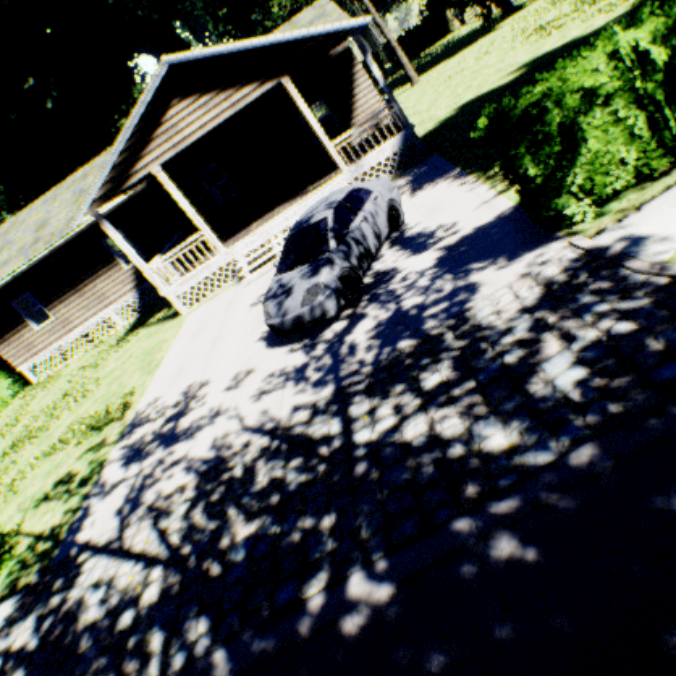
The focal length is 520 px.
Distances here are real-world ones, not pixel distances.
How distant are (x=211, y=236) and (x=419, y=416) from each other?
513 inches

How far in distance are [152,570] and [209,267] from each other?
39.7 ft

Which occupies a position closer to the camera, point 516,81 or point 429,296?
point 429,296

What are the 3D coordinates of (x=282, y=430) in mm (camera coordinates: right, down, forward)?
(-821, 1365, 8254)

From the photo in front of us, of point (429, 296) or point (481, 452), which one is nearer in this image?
point (481, 452)

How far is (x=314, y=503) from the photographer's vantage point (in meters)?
6.33

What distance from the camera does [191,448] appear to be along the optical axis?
9.78 m

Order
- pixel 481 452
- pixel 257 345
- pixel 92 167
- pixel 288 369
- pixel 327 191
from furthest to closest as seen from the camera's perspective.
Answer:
pixel 92 167 → pixel 327 191 → pixel 257 345 → pixel 288 369 → pixel 481 452

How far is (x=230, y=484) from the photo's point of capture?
7.95m

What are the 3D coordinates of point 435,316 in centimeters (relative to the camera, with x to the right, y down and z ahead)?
(155, -37, 805)

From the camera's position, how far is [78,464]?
12857 millimetres

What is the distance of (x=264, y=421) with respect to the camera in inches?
350

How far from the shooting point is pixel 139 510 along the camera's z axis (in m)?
9.16

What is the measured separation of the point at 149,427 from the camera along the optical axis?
11.9m

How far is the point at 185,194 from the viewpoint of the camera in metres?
21.7

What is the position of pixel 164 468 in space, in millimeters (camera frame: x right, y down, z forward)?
(-3036, 2228, 9855)

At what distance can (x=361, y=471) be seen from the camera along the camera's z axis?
6242 mm

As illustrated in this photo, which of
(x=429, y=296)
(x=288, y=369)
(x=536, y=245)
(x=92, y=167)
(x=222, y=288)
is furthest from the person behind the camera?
(x=92, y=167)

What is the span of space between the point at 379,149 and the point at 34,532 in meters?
13.2

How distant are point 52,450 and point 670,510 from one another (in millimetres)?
14733

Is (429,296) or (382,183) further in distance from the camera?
(382,183)

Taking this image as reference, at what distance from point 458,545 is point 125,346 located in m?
18.2

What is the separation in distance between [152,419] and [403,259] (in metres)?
6.61
